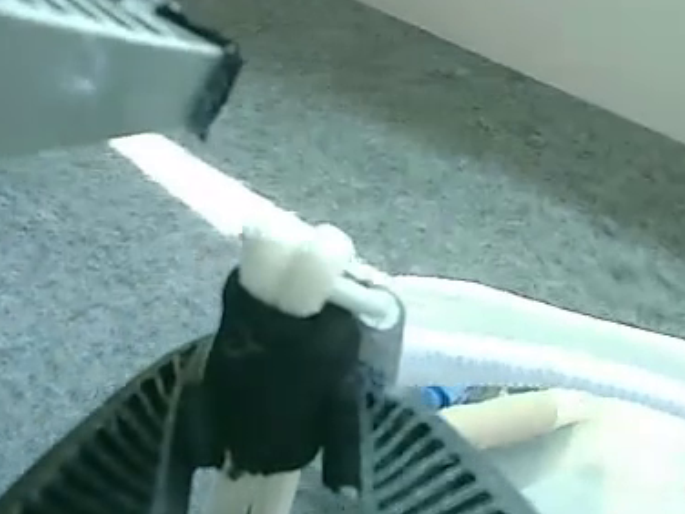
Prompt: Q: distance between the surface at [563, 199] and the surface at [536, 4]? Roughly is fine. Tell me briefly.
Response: Close to 0.14 m.

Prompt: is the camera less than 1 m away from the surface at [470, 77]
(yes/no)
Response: yes

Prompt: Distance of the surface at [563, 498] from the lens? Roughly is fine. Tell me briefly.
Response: I'd say 0.27 m.

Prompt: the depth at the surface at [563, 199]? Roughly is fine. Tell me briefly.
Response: Around 0.41 m.

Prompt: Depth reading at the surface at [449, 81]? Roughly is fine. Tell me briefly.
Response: Roughly 0.49 m.

